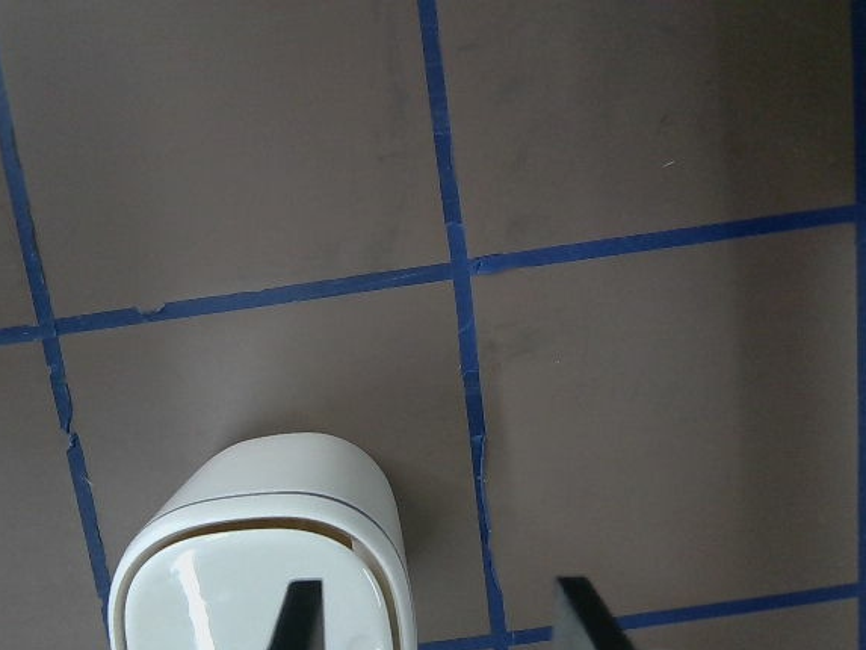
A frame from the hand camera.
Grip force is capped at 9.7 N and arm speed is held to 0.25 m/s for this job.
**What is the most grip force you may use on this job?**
The grip force may not go above 9.7 N.

**If the jaws kept going straight ahead, would they pass within 2.8 centimeters of the trash can near x=256, y=529? Yes or no?**
No

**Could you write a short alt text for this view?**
A white bin-like container with rounded corners on a brown surface marked with a blue tape grid.

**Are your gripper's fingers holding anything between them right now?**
No, there is nothing held between the fingers.

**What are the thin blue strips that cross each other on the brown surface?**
Strips of blue tape

**What's the forward offset of the trash can near x=256, y=529 from the fingertips along the tool axis? Report lengths in centimeters.**
Approximately 12.1 centimeters

